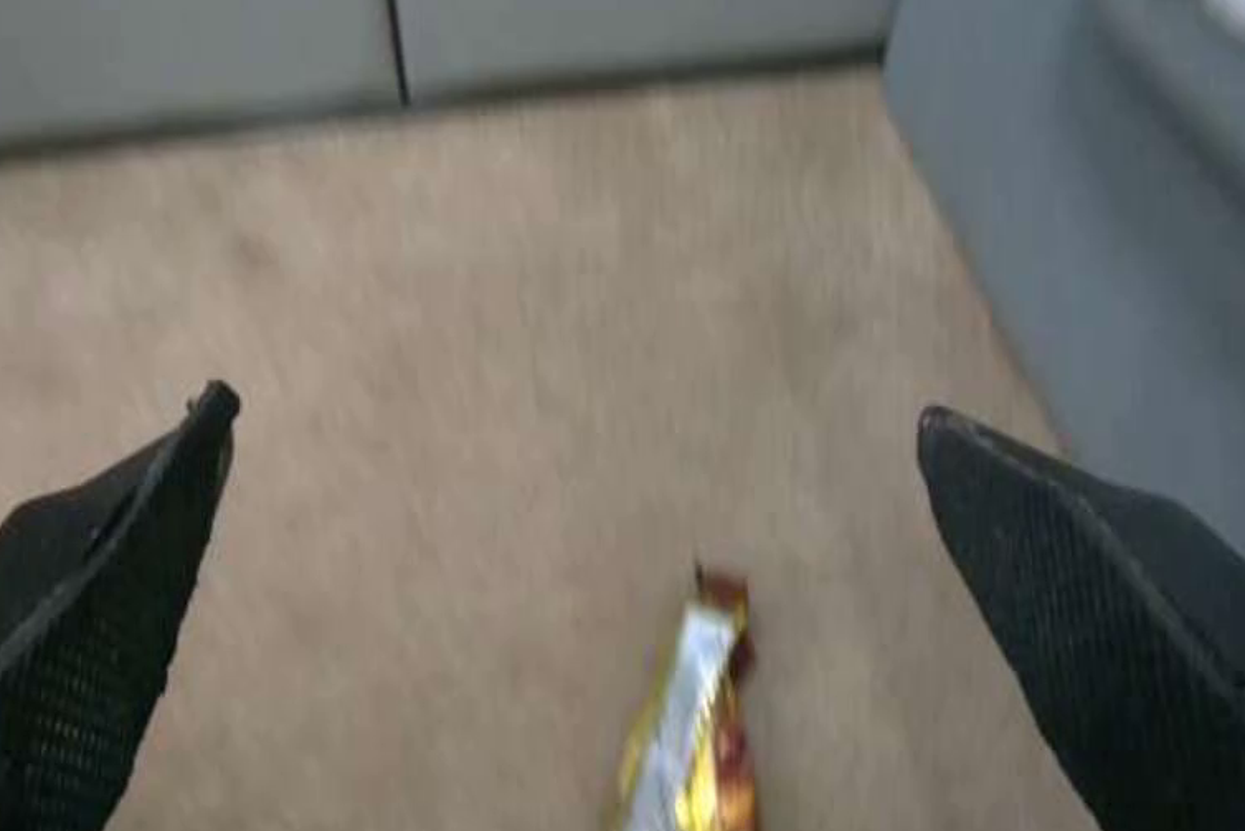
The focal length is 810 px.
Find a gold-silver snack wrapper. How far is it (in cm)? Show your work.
Position in the image: (689, 777)
Edges: (623, 757), (755, 787)
Apparent span = sqrt((755 - 623)^2 + (787 - 757)^2) = 135 px
Physical span ≈ 5.9 cm
Distance = focal length * physical span / apparent span = 810 * 5.9 / 135 = 35.4 cm
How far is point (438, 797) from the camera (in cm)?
37.2
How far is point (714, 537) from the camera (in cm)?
43.7
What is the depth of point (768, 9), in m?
0.647
